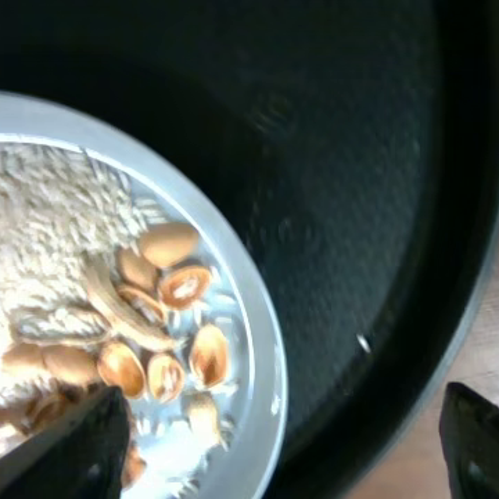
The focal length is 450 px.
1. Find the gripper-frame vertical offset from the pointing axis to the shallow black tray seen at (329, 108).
4.8 cm up.
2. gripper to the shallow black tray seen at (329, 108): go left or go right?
Right.
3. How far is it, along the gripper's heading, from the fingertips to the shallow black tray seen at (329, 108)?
Around 8.8 cm.
